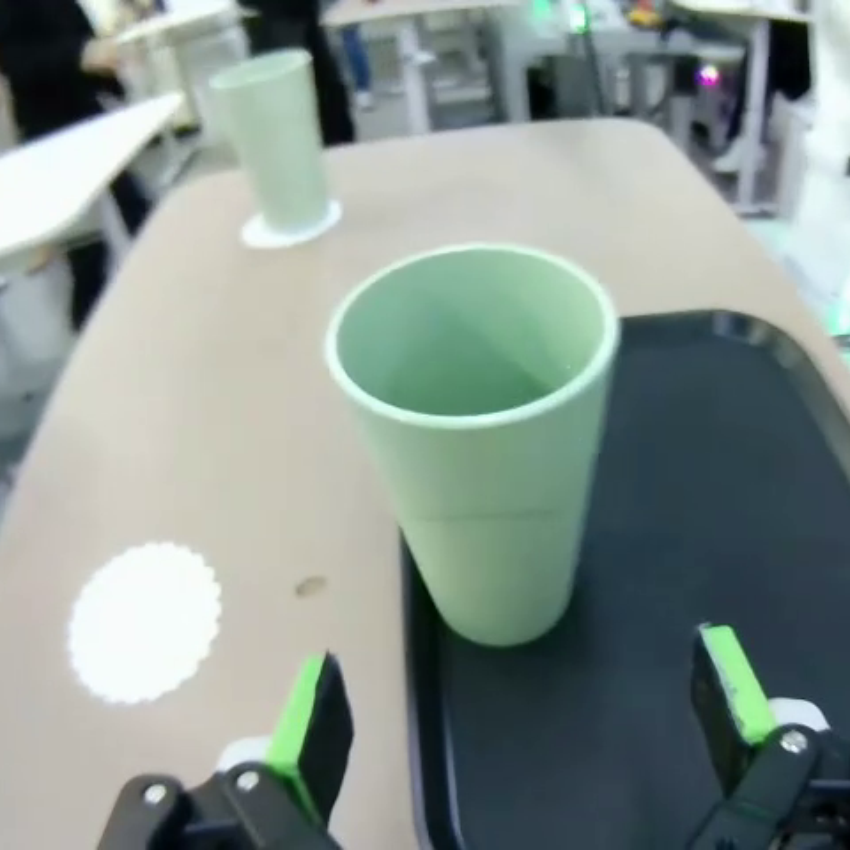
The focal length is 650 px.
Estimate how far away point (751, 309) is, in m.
0.440
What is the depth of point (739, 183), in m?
2.286
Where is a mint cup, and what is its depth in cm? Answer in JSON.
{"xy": [471, 355], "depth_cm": 24.4}
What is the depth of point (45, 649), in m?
0.293
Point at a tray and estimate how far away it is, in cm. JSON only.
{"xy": [742, 514], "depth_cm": 32.2}
